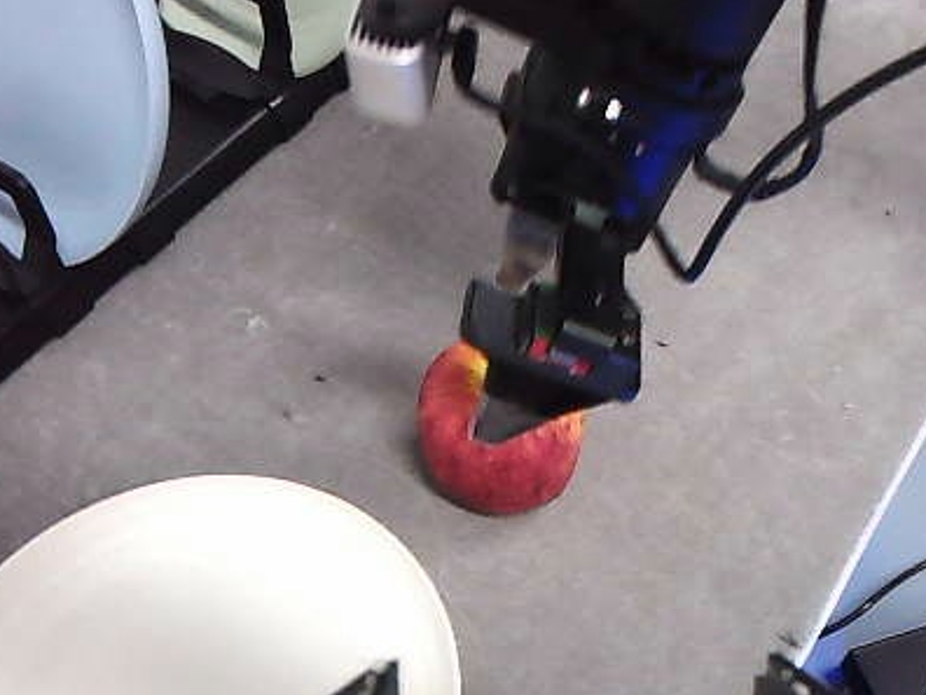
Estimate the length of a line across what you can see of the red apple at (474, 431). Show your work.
Actual size: about 7.2 cm
Endpoints: (419, 397), (565, 486)
Apparent size = sqrt((565 - 419)^2 + (486 - 397)^2) = 171 px
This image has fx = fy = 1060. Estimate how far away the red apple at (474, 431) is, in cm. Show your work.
Distance from the camera = focal length * actual size / apparent size = 1060 * 7.2 / 171 = 44.6 cm
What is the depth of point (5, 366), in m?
0.499
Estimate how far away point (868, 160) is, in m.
0.598
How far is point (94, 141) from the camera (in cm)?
48.4
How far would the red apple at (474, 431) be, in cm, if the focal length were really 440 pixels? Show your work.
Distance from the camera = focal length * actual size / apparent size = 440 * 7.2 / 171 = 18.5 cm
